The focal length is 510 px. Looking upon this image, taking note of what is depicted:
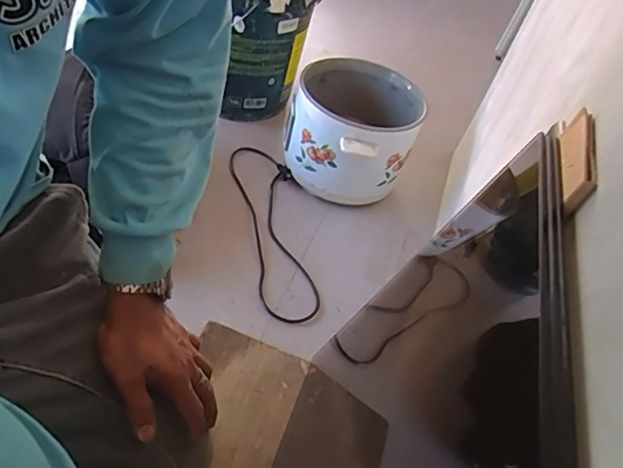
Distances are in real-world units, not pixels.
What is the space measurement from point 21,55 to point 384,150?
0.723 meters

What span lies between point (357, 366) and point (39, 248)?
20.54 inches

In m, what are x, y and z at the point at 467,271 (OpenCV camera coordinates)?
(0.339, 0.080, 1.127)

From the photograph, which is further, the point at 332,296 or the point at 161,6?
the point at 332,296

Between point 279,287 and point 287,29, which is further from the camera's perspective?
point 287,29

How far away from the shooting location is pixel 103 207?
1.469ft

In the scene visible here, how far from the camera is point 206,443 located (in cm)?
55.0

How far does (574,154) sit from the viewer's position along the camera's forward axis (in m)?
0.392

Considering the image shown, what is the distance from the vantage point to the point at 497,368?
93.8 centimetres

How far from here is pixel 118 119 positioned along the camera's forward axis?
0.412 metres

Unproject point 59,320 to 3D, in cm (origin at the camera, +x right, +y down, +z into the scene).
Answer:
(-22.7, 7.8, 45.0)

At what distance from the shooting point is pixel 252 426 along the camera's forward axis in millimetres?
673

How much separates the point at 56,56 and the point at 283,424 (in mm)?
547

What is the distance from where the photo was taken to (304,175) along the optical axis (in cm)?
99.9

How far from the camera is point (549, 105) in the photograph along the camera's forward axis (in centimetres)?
56.6

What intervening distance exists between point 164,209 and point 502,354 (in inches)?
28.54

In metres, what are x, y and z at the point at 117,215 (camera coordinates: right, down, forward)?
(-0.173, -0.016, 0.448)

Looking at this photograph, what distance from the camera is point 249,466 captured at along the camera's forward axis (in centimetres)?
63.8

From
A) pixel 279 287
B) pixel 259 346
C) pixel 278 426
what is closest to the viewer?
pixel 278 426

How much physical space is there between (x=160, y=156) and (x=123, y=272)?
10.8 cm

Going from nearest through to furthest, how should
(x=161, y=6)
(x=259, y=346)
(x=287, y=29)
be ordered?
(x=161, y=6) < (x=259, y=346) < (x=287, y=29)

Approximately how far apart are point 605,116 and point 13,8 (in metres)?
0.395

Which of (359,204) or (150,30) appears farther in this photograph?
(359,204)
